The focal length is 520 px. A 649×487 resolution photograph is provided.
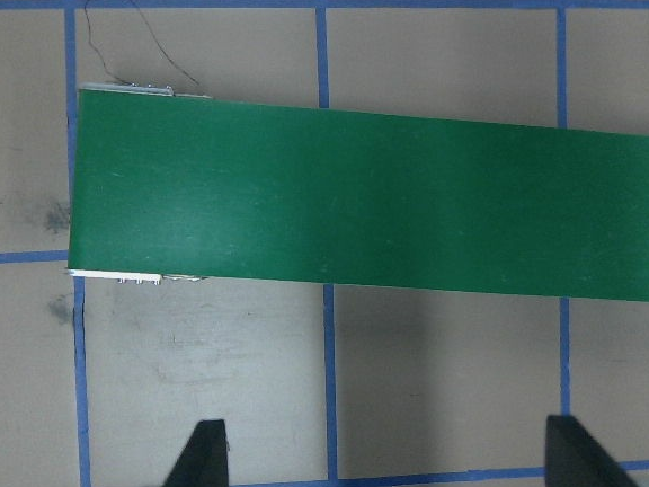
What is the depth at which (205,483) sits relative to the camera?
0.125 metres

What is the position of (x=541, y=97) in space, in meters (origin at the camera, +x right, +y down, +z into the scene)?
(0.222, -0.150, 0.526)

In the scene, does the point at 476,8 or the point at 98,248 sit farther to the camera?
the point at 476,8

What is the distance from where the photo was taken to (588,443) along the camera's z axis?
125 millimetres

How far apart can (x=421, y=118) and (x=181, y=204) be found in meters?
0.219

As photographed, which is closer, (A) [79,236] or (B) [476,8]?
(A) [79,236]

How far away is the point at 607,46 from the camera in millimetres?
527

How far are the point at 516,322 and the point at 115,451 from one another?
1.379 feet

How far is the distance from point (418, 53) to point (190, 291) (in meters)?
0.329

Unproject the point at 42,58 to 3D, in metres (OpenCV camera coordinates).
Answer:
(-0.272, -0.179, 0.510)

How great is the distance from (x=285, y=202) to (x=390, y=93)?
169mm

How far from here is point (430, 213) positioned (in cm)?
45.1

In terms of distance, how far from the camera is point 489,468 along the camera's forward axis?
20.93 inches

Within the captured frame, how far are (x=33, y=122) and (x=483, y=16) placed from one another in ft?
1.500

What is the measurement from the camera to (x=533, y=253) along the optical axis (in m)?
0.457

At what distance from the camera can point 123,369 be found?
20.42 inches

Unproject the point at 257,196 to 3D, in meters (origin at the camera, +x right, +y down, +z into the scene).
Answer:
(-0.057, -0.040, 0.446)

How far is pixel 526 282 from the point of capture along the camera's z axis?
45.6 centimetres

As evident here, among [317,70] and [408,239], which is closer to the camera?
[408,239]

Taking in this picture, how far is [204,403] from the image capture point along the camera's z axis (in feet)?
1.711

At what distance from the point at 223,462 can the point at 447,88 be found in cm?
46.2
